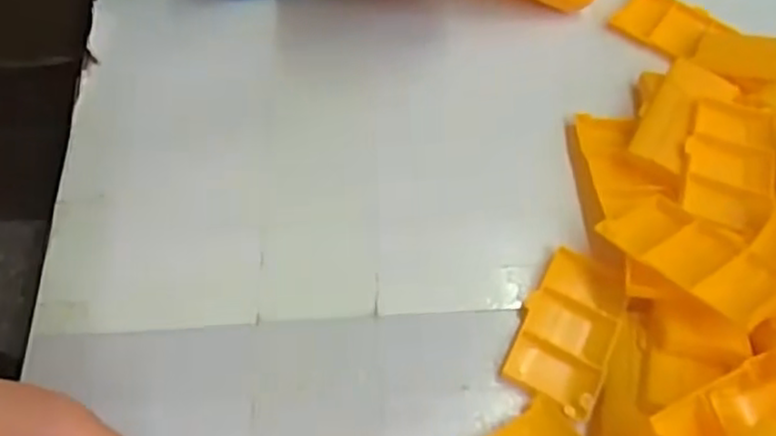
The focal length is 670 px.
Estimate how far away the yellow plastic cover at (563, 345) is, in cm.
28.1
